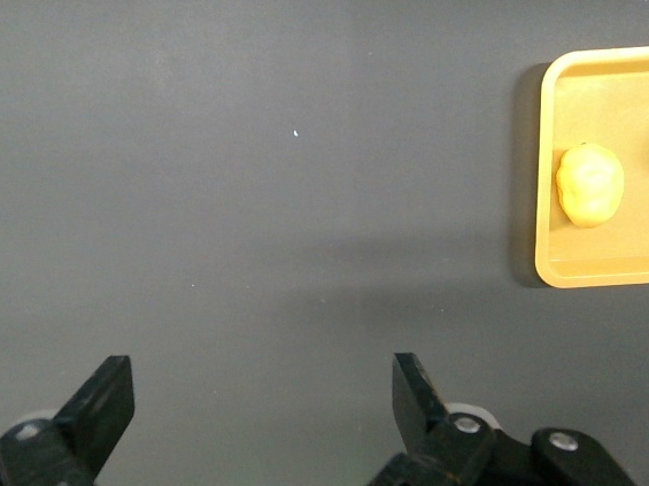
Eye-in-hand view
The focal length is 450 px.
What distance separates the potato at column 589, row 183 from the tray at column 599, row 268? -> Approx. 125 mm.
